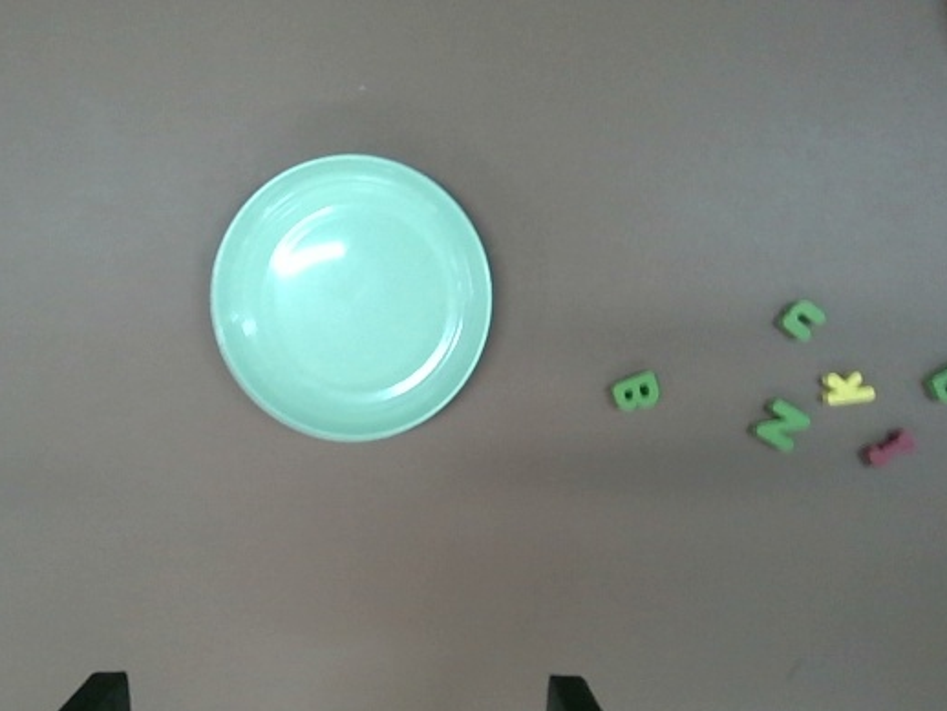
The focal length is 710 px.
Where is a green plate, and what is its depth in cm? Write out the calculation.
Location: (350, 291)
Edge pixels: (351, 156), (351, 439)
Span in the image = 439 − 156 = 283 px
Real span ≈ 19.9 cm
Distance = focal length × real span ÷ span in the image = 710 × 19.9 ÷ 283 = 49.9 cm
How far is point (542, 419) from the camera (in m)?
0.542
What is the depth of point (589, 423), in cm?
54.1
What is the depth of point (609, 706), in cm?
60.0
